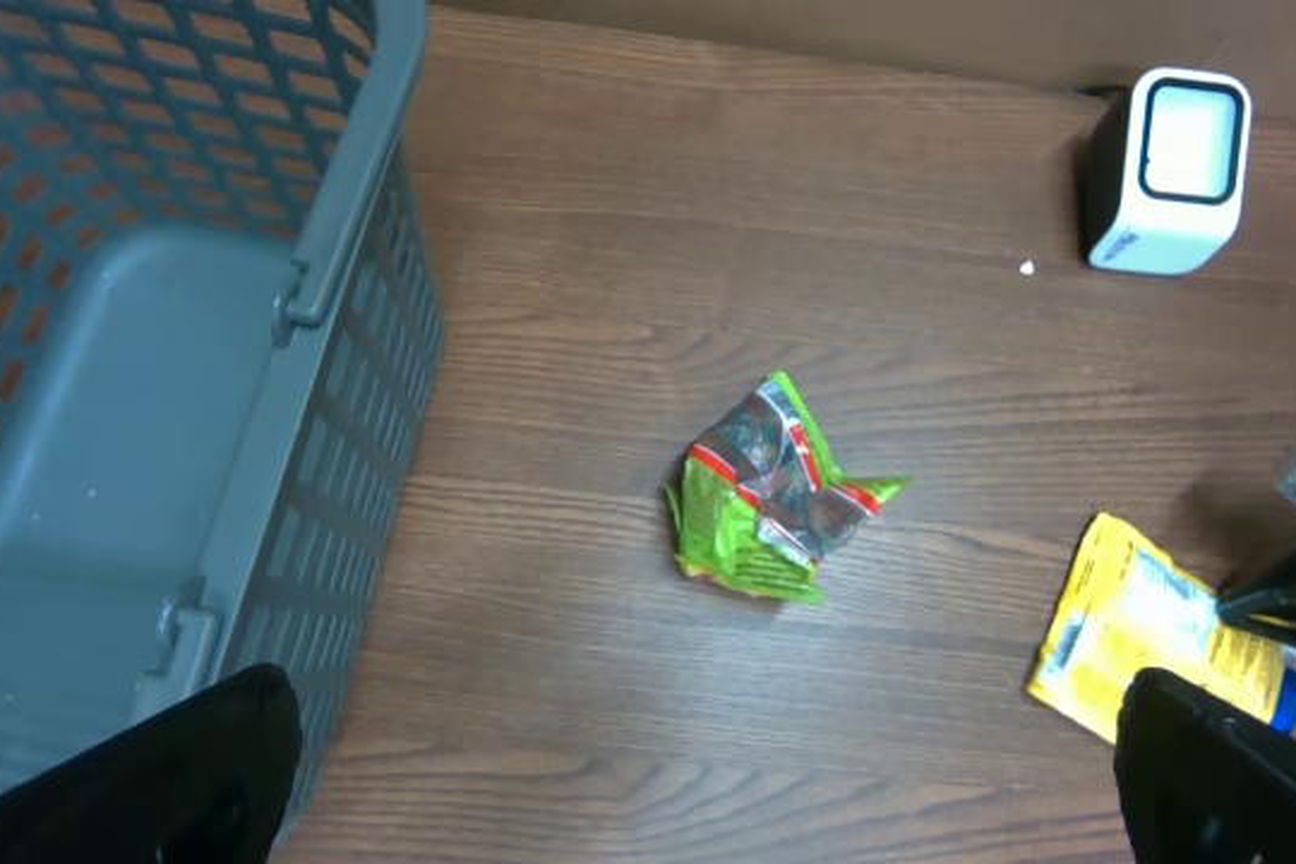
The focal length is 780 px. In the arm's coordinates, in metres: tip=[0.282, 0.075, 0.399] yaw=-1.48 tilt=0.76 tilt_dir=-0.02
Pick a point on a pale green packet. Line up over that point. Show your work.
Pale green packet: pixel (771, 505)
Where the gripper would land: (626, 683)
Gap right in the image ≈ 0.084 m
Gap up in the image ≈ 0.107 m
Image right, in the arm's axes = (cos(yaw), sin(yaw)) = (cos(-1.48), sin(-1.48)) = (0.091, -0.996)
Image up, in the arm's axes = (-sin(yaw), cos(yaw)) = (0.996, 0.091)
Move = gap right * image right + gap up * image up = 0.084 * (0.091, -0.996) + 0.107 * (0.996, 0.091) = (0.114, -0.074) m
Target = tip + move = (0.282, 0.075) + (0.114, -0.074) = (0.396, 0.001) m
Length of the move = sqrt(0.114^2 + (-0.074)^2) = 0.136 m
Lined up before moving (within 0.02 m)? 0.136 >= 0.02, so no
